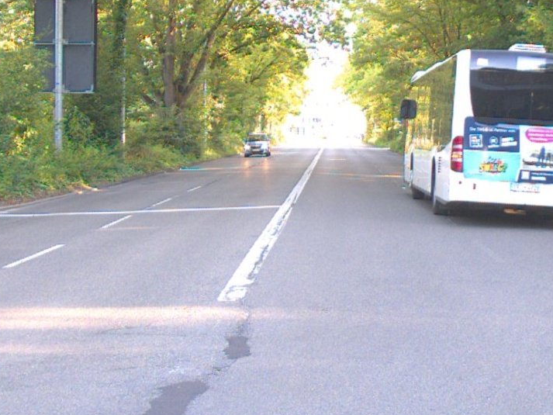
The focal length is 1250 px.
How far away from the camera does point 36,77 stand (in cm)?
3348

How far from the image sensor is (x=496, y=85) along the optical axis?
2030 cm

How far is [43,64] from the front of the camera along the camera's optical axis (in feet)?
116

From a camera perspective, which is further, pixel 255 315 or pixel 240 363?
pixel 255 315

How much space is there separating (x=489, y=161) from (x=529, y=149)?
2.21 ft

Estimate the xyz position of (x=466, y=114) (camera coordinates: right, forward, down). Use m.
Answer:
(3.10, 20.29, -1.44)

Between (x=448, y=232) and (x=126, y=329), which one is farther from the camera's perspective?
(x=448, y=232)

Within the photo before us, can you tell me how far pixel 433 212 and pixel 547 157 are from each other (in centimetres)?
425

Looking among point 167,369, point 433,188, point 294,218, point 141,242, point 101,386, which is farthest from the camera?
point 433,188

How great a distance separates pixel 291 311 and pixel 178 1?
180 feet

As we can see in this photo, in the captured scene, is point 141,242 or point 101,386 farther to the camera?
point 141,242

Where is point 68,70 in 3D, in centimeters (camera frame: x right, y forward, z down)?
(-672, 4072, -423)

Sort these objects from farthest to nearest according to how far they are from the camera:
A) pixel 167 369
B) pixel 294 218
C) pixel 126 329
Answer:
1. pixel 294 218
2. pixel 126 329
3. pixel 167 369

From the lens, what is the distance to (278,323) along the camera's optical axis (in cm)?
1009

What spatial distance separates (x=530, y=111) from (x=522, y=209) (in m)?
3.21

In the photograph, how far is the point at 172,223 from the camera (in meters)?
22.3

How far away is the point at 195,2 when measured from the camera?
213 ft

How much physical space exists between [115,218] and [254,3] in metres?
55.6

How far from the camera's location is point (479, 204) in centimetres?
2077

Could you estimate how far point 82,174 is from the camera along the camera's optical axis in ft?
124

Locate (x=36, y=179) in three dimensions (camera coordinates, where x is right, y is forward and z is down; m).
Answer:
(-6.07, 32.22, -0.69)

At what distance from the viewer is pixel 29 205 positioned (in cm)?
2944

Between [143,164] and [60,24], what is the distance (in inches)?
449
